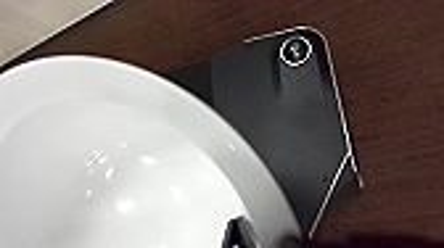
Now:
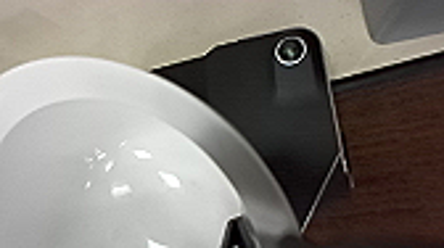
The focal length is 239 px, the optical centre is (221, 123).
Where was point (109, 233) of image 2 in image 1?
out of view
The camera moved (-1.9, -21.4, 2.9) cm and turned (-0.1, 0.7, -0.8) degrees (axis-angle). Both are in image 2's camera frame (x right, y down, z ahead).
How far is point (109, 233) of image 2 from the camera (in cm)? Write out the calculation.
In image 1: out of view, so can't triangulate
Depth by eye: about 17.0 cm
